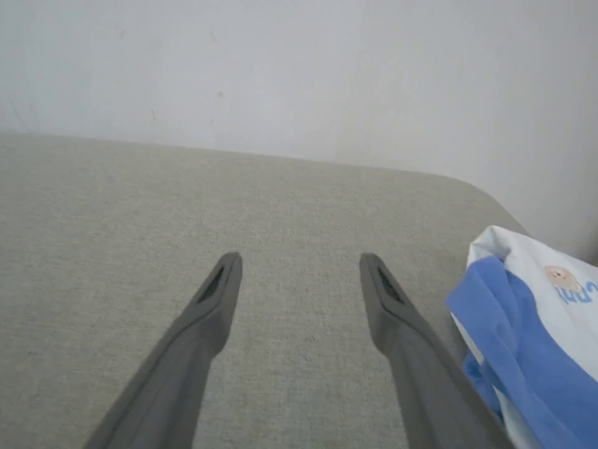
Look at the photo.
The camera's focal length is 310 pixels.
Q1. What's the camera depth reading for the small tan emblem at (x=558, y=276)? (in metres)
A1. 0.203

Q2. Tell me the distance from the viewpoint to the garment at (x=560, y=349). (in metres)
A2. 0.153

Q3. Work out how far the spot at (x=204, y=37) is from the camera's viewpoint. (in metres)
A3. 0.485

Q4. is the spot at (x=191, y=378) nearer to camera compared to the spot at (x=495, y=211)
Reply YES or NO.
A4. YES

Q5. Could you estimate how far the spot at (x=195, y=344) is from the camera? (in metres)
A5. 0.077

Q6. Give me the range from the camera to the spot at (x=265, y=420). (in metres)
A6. 0.163

